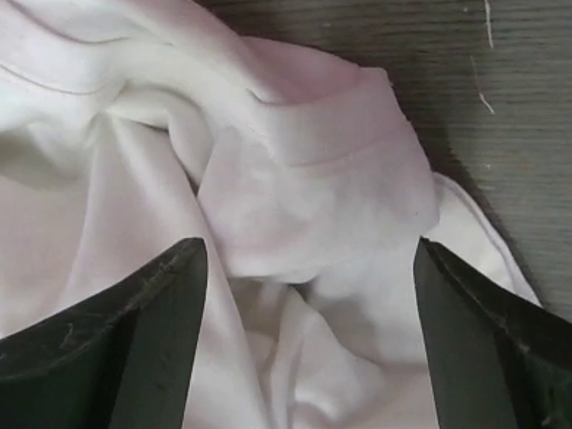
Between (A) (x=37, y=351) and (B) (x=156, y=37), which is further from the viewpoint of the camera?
(B) (x=156, y=37)

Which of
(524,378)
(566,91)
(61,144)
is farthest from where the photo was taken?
(61,144)

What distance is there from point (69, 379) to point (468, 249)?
0.529ft

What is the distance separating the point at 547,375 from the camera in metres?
0.065

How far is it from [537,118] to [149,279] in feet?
0.442

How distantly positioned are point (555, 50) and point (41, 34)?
0.543 ft

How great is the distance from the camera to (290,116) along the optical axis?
0.166m

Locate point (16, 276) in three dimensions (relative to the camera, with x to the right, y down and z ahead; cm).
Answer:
(-9.5, 2.2, 20.9)

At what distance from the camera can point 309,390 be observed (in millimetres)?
219

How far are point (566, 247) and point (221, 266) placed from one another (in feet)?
0.394

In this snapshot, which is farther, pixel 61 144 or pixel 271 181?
pixel 61 144

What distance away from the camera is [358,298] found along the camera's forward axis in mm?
236

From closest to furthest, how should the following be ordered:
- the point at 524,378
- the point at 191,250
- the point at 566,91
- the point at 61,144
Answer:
the point at 524,378, the point at 191,250, the point at 566,91, the point at 61,144

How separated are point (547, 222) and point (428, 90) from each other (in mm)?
62

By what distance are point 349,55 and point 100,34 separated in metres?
0.084

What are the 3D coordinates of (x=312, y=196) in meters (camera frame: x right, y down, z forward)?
(0.008, -0.006, 0.175)

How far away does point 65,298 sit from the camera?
0.202m

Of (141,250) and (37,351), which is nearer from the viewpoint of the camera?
(37,351)

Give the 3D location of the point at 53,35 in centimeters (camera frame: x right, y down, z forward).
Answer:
(-7.7, -5.9, 19.1)

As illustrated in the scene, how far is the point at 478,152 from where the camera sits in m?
0.194

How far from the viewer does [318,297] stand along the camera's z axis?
24.0 centimetres

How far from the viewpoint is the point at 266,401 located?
0.211m

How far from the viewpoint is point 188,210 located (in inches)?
7.97
